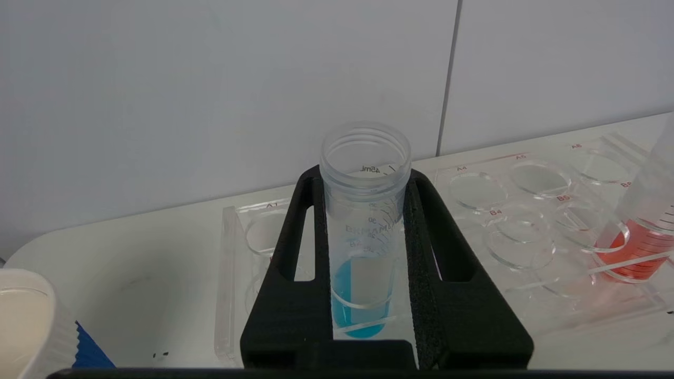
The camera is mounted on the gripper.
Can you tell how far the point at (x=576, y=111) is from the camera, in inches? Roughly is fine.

~13 inches.

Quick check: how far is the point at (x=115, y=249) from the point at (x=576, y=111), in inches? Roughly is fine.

~17 inches.

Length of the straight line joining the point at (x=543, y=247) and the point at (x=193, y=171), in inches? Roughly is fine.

~10 inches.

